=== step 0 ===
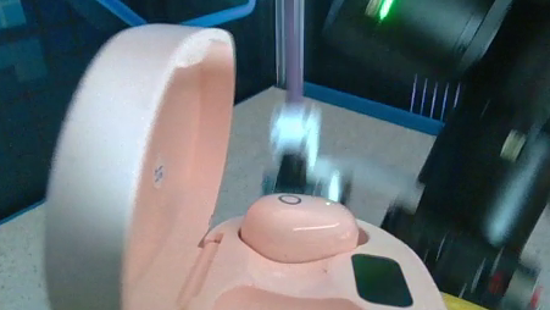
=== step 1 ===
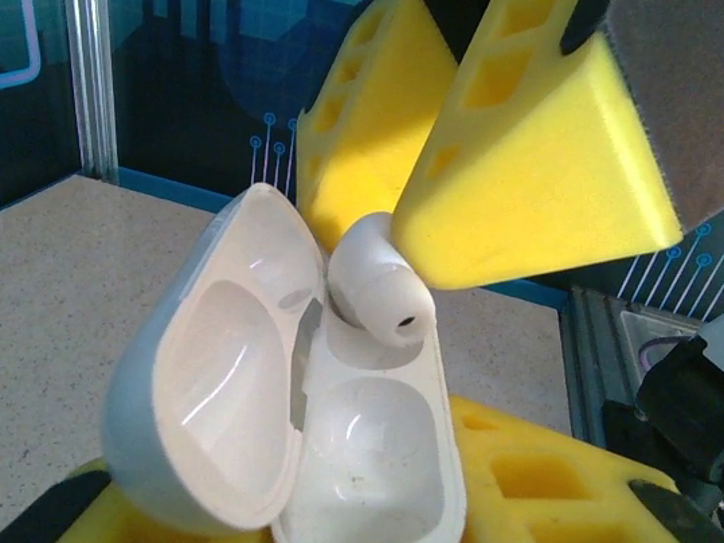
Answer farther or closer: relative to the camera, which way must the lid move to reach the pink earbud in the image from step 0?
Farther
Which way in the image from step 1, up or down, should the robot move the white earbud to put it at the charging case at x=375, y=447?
Down
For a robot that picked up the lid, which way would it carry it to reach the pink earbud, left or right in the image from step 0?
Right
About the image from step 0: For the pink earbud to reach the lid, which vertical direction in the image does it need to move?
Up
